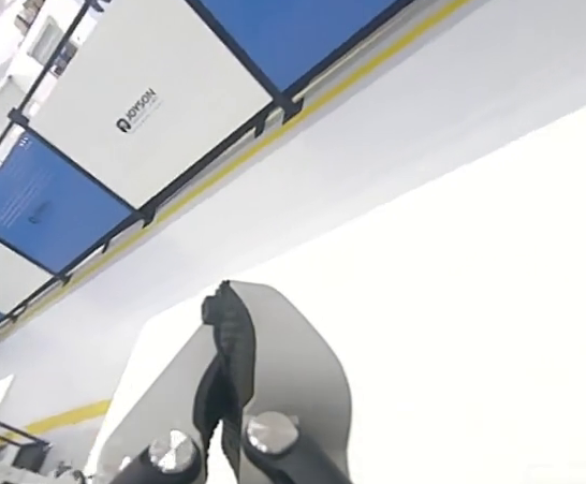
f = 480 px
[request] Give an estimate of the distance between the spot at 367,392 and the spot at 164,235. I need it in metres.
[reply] ~2.91 m
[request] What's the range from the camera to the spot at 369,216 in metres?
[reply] ~0.63 m
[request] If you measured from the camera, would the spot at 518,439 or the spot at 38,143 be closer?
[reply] The spot at 518,439
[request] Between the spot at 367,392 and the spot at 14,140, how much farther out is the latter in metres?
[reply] ~2.69 m
